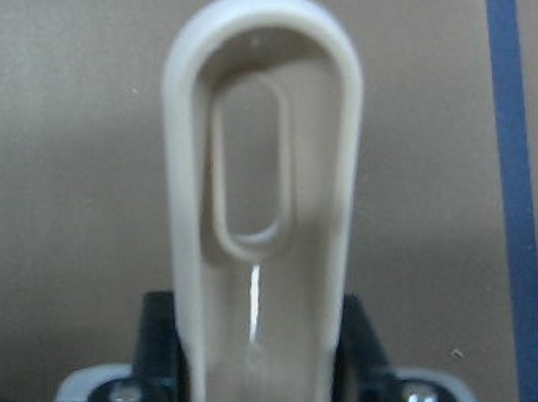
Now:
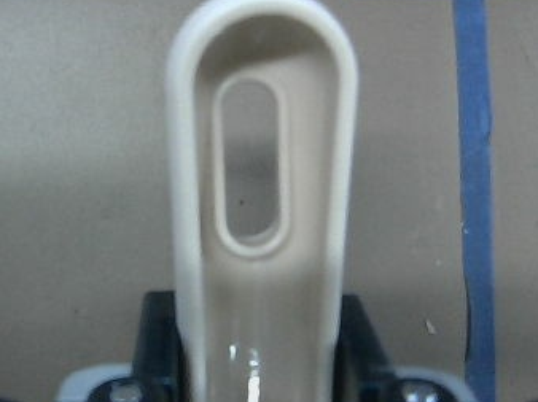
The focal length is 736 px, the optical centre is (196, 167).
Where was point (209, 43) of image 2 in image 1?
moved
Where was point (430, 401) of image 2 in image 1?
on the gripper
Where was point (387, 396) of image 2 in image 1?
on the gripper
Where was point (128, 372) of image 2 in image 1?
on the gripper
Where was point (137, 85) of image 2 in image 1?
out of view
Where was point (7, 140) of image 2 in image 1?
out of view
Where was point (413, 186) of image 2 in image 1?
out of view
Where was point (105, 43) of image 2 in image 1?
out of view
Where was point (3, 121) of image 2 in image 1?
out of view
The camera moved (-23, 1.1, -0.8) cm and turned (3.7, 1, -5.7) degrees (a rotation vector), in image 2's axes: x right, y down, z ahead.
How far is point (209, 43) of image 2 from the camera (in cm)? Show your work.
Same point in image 1: it moved, so can't triangulate
Estimated depth ≈ 12.7 cm
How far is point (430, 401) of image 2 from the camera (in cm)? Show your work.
Same point in image 1: it moves with the camera, so can't triangulate
Estimated depth ≈ 10.5 cm
